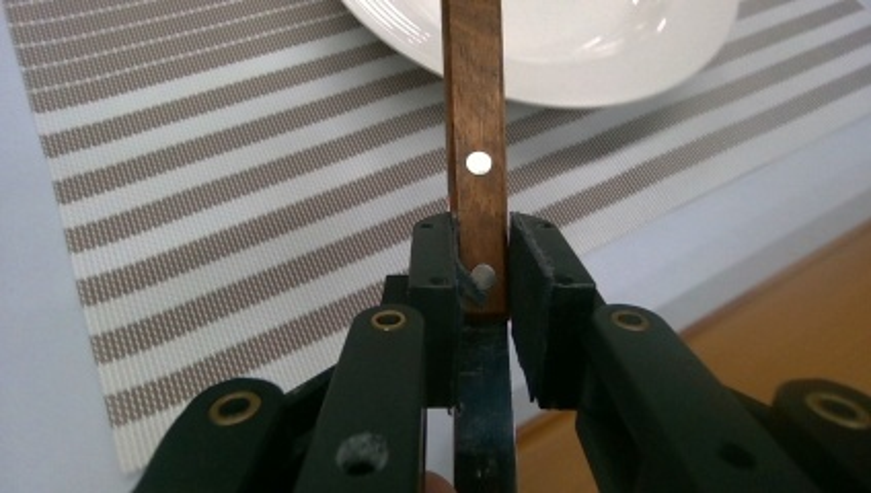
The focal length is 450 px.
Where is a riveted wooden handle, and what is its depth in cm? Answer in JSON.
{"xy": [487, 235], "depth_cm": 9.5}
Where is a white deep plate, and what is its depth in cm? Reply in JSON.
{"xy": [596, 52], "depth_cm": 21.5}
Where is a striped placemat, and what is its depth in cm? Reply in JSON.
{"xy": [241, 126], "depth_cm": 19.5}
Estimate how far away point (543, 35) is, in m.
0.225
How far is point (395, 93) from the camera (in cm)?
21.1
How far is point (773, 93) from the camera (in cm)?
24.2
